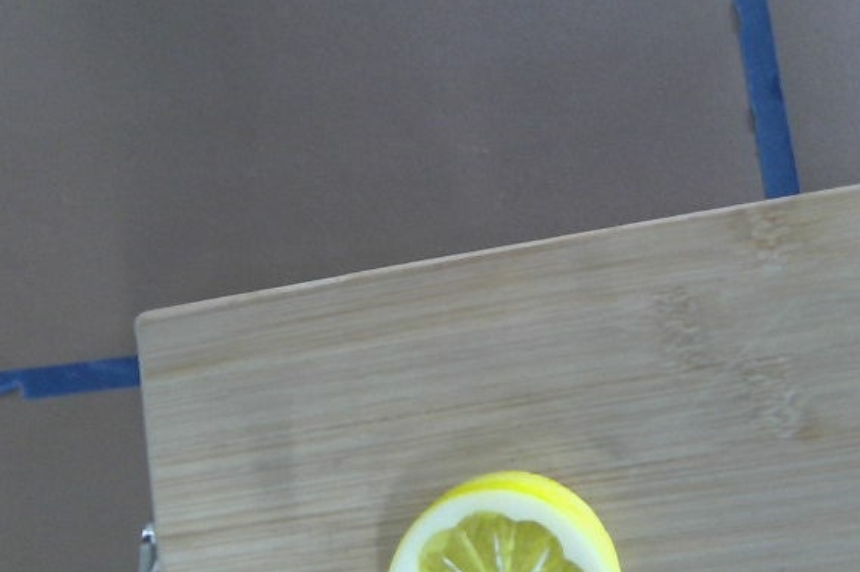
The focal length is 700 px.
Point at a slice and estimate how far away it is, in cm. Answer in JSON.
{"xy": [511, 550], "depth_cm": 17.8}
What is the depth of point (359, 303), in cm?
20.6
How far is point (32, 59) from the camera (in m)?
0.24
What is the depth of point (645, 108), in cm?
21.9
